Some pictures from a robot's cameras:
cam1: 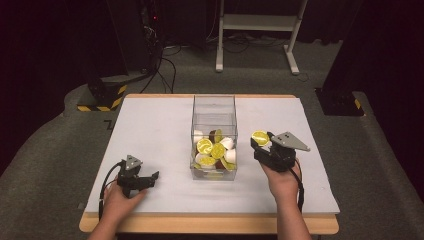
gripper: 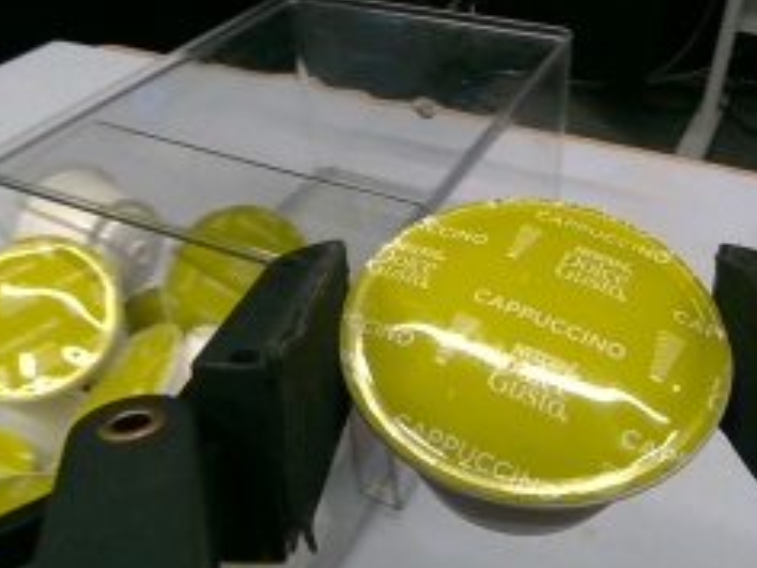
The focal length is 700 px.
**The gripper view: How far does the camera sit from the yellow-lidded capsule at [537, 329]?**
About 83 mm

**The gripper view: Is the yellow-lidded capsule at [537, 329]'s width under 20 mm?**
No

